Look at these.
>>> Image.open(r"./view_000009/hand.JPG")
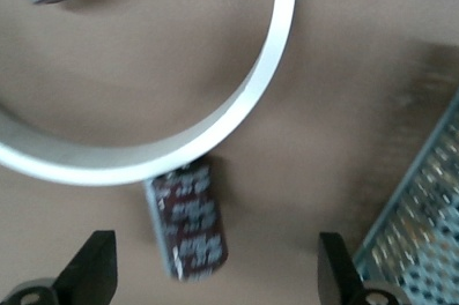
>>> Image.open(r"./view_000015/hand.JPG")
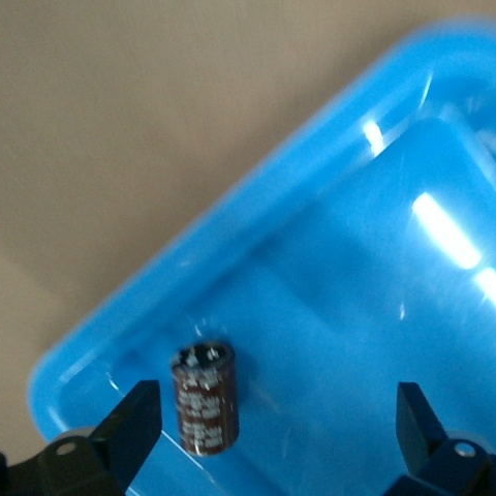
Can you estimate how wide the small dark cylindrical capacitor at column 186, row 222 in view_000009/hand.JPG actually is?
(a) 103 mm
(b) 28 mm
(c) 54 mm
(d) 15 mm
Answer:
b
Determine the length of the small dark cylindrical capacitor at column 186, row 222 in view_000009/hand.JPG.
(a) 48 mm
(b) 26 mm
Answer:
a
